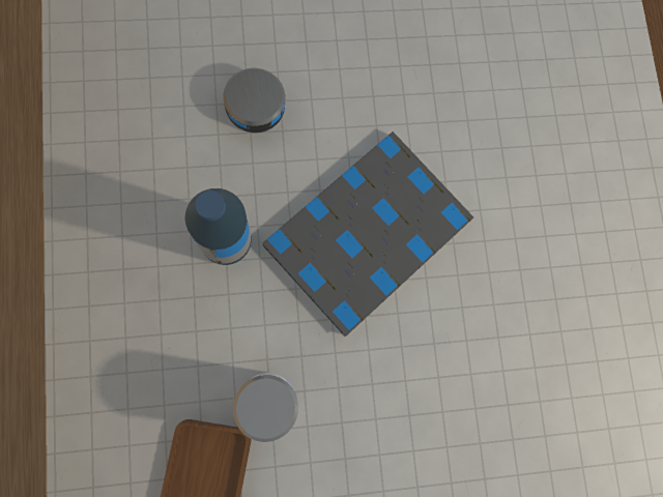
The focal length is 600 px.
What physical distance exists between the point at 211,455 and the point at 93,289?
265 millimetres

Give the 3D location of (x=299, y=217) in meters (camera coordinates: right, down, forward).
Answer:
(-0.043, -0.042, 0.813)

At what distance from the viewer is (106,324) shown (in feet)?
2.57

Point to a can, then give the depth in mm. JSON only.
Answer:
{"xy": [265, 407], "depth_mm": 674}

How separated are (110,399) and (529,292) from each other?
0.58 m

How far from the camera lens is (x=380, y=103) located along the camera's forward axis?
872mm

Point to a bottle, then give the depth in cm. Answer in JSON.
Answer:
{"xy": [219, 226], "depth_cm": 65.5}

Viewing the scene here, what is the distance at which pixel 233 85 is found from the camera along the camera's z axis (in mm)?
821

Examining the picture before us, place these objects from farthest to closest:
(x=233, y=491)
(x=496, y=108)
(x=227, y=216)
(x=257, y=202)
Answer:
(x=496, y=108)
(x=257, y=202)
(x=233, y=491)
(x=227, y=216)

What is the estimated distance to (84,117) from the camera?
83.0 centimetres

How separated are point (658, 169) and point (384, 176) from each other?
0.42 meters

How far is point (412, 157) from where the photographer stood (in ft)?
2.77

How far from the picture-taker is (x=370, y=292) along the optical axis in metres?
0.80

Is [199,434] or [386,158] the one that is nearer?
[199,434]

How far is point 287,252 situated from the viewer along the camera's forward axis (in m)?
0.80

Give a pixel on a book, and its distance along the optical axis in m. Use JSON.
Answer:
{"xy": [368, 233], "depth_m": 0.817}

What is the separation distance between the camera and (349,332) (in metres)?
0.79

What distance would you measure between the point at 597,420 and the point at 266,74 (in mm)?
657

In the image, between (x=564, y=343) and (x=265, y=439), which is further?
(x=564, y=343)

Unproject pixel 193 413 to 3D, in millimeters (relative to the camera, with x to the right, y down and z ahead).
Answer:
(-178, 213, 771)
